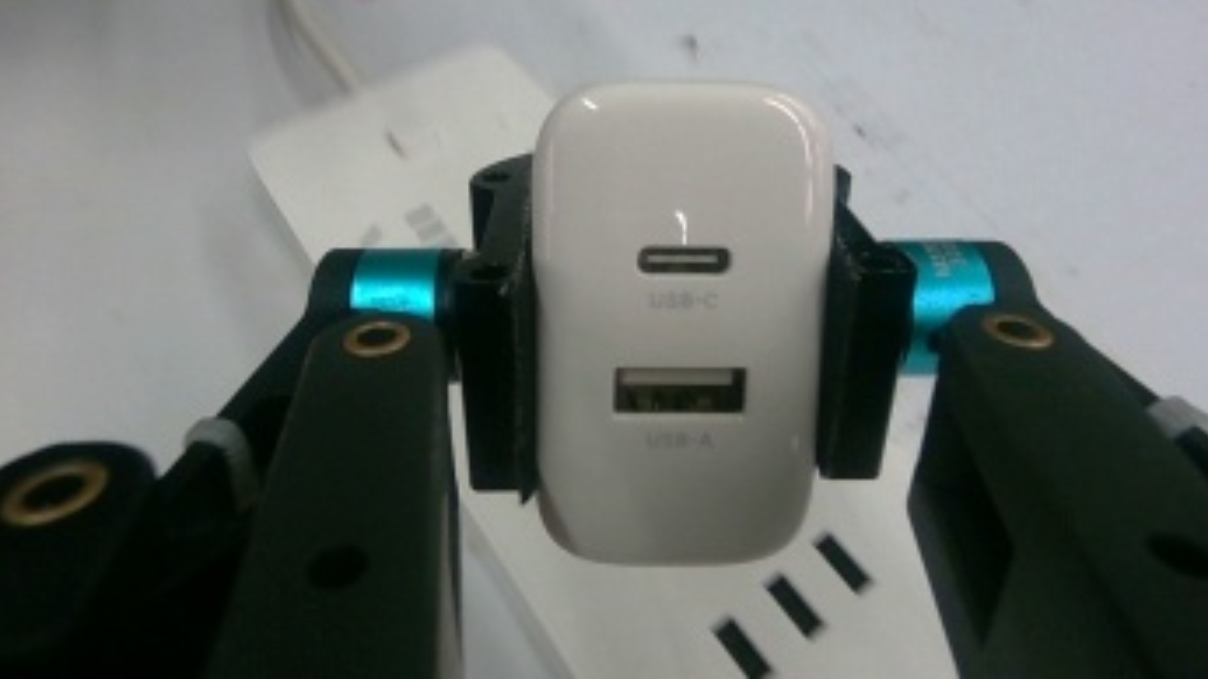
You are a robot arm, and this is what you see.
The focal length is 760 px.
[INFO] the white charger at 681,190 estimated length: 53 mm
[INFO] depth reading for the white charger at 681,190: 80 mm
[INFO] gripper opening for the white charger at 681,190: 30 mm
